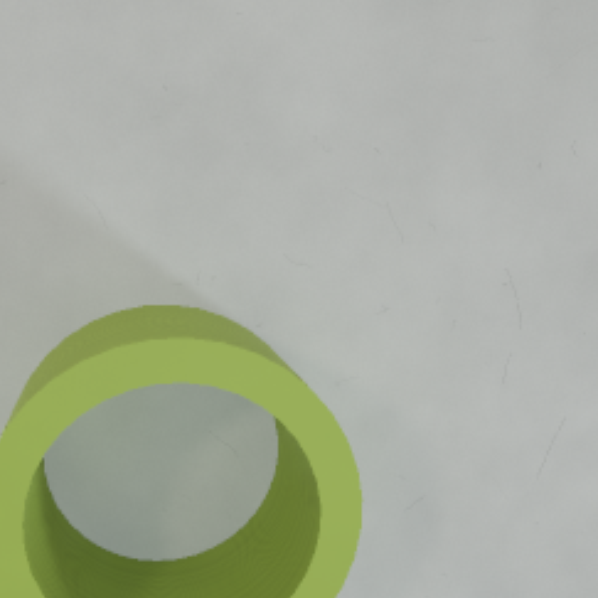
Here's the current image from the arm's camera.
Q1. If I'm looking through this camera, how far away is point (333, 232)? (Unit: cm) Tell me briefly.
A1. Somewhere near 21.4 cm.

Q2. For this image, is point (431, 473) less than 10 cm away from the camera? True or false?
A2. false

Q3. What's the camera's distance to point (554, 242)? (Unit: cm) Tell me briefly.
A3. 23.4 cm.

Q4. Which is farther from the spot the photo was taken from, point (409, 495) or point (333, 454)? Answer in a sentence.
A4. I think point (409, 495).

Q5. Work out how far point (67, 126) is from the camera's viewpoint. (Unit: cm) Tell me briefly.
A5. Roughly 18.8 cm from the viewpoint.

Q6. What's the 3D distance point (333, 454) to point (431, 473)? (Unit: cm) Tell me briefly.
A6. Roughly 7.6 cm in a straight line.

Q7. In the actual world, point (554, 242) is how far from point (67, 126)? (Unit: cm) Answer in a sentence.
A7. It comes to 15.6 cm.

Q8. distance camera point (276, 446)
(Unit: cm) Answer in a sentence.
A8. It's 22.0 cm away.

